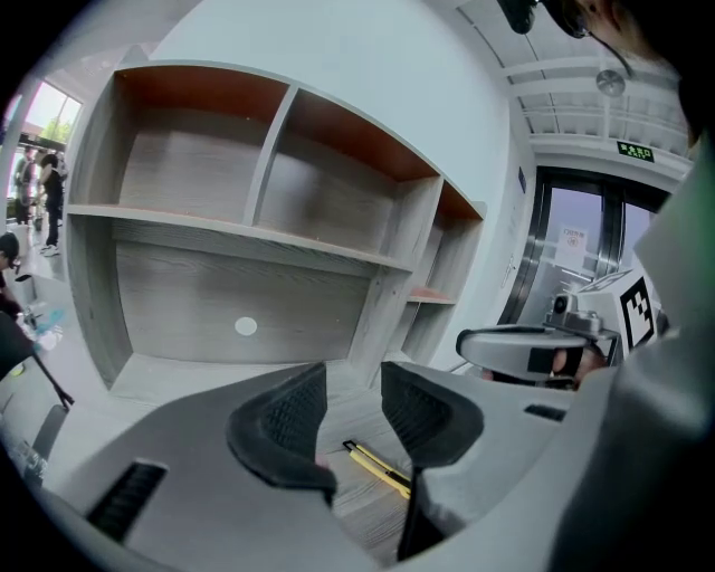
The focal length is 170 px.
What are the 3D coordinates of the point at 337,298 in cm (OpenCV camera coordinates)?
(-4.3, 4.1, 43.2)

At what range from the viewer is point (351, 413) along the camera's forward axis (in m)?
0.32

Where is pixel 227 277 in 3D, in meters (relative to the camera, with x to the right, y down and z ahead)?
(-0.258, -0.011, 0.294)

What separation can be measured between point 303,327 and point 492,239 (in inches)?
39.59

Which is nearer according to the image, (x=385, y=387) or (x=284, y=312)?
(x=385, y=387)

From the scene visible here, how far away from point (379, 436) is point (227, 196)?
0.56m

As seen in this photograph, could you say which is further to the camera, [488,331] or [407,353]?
[407,353]

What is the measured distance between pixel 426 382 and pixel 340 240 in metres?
0.36

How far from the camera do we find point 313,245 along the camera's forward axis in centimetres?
22.5

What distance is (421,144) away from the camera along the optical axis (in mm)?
391

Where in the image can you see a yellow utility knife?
(377, 468)

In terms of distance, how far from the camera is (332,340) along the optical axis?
46.9 cm

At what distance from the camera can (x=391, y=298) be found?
38.3 cm

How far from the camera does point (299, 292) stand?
37.9 centimetres

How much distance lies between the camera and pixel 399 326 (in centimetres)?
59.1

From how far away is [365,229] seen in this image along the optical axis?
405 millimetres

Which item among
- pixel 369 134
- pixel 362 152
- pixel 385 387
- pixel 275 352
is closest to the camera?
pixel 385 387

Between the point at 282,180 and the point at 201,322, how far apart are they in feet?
1.14
